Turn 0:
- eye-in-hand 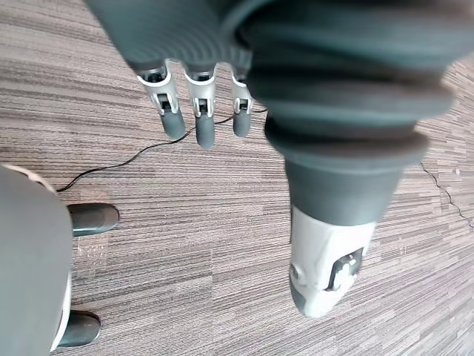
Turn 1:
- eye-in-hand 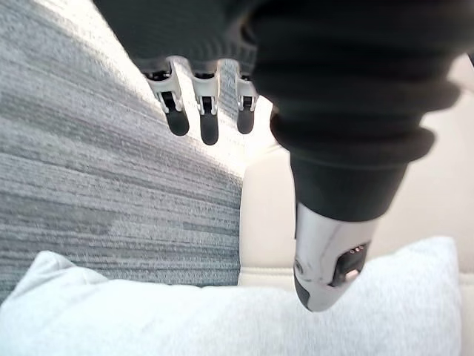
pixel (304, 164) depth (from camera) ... 68 millimeters
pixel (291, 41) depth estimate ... 52 millimeters
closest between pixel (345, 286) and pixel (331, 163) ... pixel (331, 163)
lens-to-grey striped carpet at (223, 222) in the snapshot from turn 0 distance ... 635 millimeters
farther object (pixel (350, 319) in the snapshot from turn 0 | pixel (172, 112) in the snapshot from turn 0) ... pixel (350, 319) in the snapshot from turn 0
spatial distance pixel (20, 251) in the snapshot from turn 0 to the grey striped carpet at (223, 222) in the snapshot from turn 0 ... 471 millimeters
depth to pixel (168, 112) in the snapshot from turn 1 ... 162 millimeters
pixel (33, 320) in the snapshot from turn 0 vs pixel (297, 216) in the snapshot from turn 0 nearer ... pixel (297, 216) in the snapshot from turn 0
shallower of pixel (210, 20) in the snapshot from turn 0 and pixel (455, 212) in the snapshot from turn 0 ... pixel (210, 20) in the snapshot from turn 0
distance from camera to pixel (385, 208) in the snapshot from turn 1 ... 78 millimeters
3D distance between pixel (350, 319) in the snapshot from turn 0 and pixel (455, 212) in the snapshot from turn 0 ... 890 millimeters
